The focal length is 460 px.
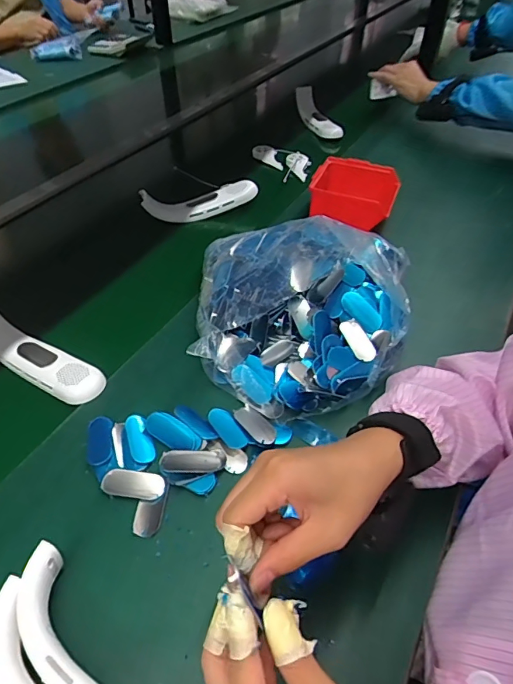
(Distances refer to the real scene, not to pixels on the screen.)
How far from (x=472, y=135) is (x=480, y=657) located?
0.95m

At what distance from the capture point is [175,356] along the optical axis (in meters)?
0.54

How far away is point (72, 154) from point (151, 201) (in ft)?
4.16

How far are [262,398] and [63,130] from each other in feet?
5.21

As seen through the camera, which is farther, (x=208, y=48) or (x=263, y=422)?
(x=208, y=48)

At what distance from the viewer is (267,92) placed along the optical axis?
2.06m

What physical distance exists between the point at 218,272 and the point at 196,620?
36.6 centimetres

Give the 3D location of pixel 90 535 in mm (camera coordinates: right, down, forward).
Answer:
(-146, 171, 402)

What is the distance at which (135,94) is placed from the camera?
1.49 meters

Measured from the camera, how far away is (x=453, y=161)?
952 mm

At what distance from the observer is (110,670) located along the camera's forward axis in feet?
1.09

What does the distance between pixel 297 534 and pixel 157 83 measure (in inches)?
62.32

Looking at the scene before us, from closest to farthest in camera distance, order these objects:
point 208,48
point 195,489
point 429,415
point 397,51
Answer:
point 429,415 → point 195,489 → point 208,48 → point 397,51

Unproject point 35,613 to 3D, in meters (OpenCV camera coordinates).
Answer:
(-0.161, 0.198, 0.332)

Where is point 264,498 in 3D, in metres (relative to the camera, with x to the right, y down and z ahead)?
(0.005, 0.091, 0.267)

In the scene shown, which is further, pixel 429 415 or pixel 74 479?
pixel 74 479

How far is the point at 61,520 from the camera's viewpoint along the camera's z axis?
1.330ft

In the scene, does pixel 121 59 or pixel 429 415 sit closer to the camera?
pixel 429 415

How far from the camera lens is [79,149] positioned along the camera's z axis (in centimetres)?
175.9

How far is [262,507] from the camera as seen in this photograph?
0.879 ft

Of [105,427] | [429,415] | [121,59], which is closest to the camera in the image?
[429,415]

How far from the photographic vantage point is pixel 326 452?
0.29 m
